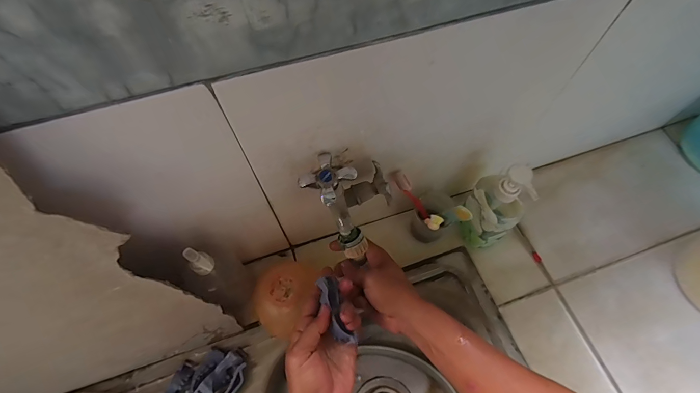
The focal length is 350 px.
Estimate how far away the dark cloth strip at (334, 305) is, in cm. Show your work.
Edge pixels: (324, 276), (346, 343)
Physical span ≈ 8.9 cm
Apparent span = √((346 − 324)² + (343 − 276)²) = 71 px
Distance from the camera = focal length × physical span ÷ apparent span = 350 × 8.9 ÷ 71 = 43.9 cm
